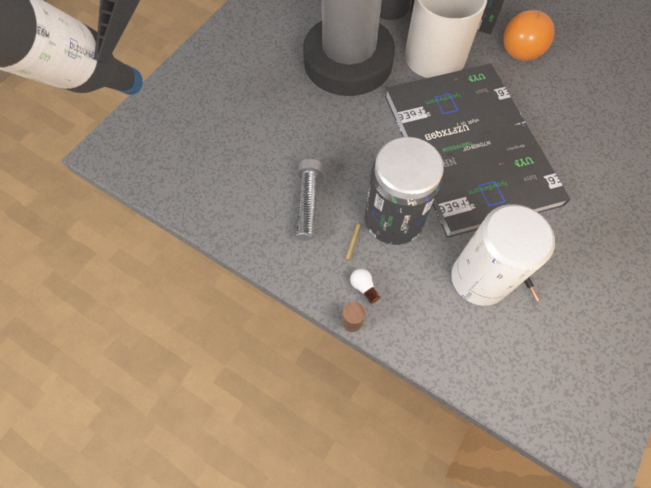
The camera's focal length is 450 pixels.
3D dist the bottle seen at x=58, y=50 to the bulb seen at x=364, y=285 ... 34.9 cm
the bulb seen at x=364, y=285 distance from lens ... 49.9 cm
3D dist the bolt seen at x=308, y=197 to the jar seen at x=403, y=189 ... 14.4 cm
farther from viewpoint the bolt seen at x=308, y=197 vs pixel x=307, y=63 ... pixel x=307, y=63
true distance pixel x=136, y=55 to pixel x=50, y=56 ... 146.3 cm
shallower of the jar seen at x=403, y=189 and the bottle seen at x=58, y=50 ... the bottle
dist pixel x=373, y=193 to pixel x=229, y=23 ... 41.4 cm
